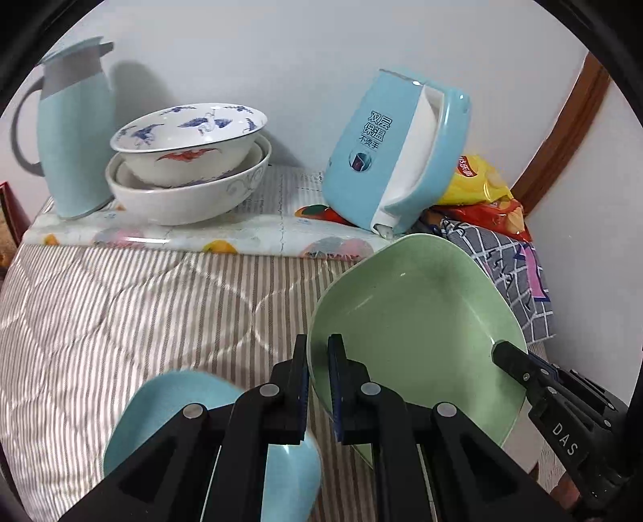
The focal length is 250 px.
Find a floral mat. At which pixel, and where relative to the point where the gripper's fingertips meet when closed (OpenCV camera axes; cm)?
(257, 224), offset (-6.3, -9.2, 12.2)

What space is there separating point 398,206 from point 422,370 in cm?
16.0

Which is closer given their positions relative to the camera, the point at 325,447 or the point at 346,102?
the point at 325,447

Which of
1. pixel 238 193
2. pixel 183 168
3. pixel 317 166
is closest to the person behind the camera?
pixel 183 168

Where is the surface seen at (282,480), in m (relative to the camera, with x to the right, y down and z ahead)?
(-0.025, 0.147, 0.134)

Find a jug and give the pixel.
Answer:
(76, 136)

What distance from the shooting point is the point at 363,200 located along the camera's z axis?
0.28 metres

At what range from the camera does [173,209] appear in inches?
7.38

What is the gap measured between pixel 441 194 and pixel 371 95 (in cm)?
13.8

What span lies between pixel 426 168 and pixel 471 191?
0.688ft

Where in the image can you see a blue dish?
[160,409]

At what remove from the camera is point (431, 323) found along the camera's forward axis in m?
0.15

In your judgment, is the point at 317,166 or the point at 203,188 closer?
the point at 203,188

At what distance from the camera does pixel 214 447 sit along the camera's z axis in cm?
6.2

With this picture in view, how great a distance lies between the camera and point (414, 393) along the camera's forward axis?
0.14 meters

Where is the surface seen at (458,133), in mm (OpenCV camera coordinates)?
(121, -125, 158)

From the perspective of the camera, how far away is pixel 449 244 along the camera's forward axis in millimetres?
150

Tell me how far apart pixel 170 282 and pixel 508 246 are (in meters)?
0.43

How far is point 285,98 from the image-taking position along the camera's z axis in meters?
0.28

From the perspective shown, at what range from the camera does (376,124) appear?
219 millimetres

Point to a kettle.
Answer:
(385,152)
